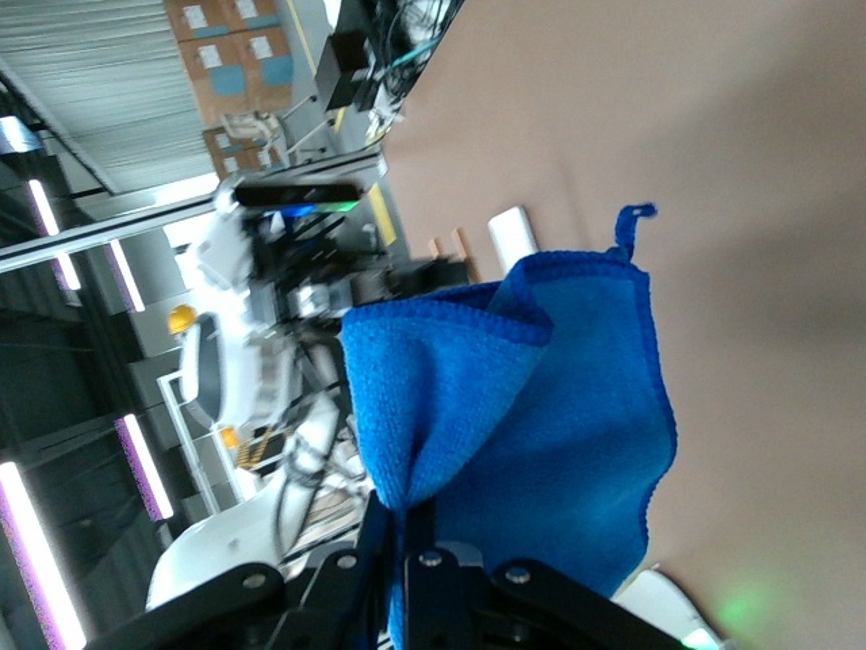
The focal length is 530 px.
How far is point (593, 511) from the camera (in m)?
0.159
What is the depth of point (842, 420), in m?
0.463
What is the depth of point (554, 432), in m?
0.156
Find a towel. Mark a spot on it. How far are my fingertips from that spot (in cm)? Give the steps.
Where the fingertips would meet: at (401, 518), depth ≈ 16.4 cm
Towel: at (512, 405), depth ≈ 15.4 cm
Forward = object depth − fingertip depth = 15.4 − 16.4 = -1.0 cm
Right of the fingertips ≈ 3.3 cm
Down from the fingertips ≈ -3.7 cm
Straight-line distance = √(forward² + right² + down²) = √((-1.0)² + 3.3² + (-3.7)²) = 5.1 cm
